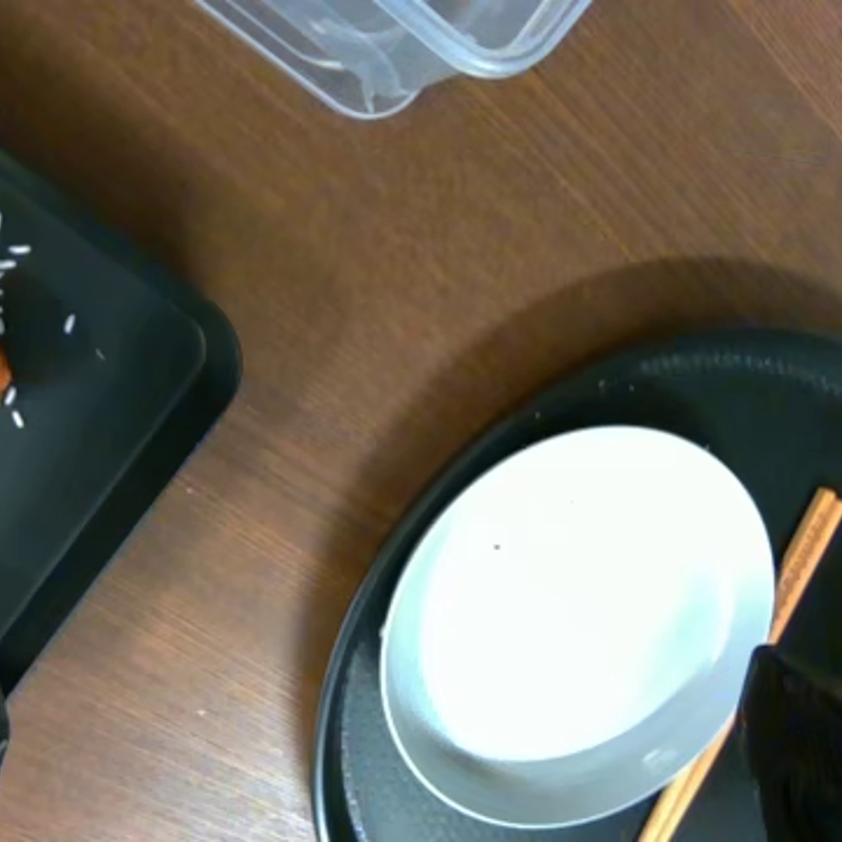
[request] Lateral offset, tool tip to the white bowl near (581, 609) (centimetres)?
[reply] Right 9.2 cm.
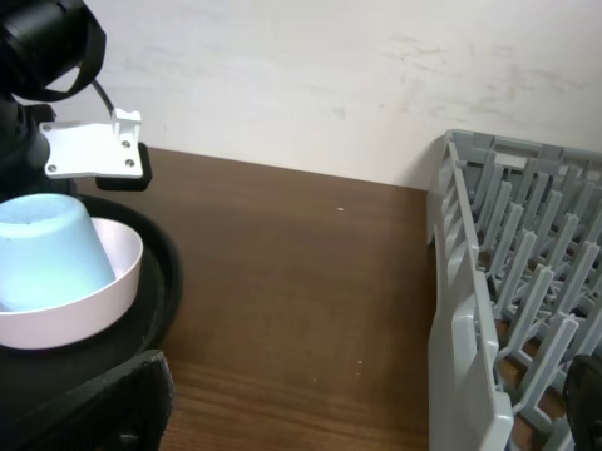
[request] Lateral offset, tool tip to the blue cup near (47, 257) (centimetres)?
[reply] Left 20.3 cm.
